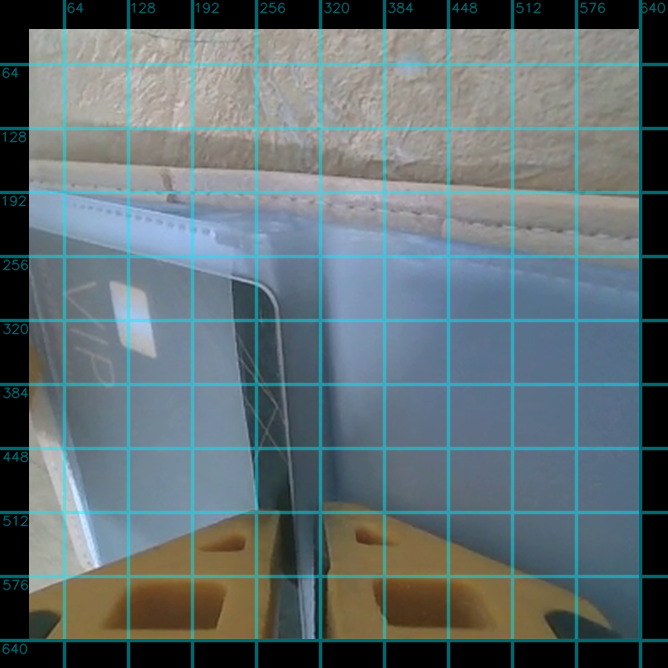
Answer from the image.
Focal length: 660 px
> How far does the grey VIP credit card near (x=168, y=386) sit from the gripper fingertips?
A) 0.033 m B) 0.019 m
A)
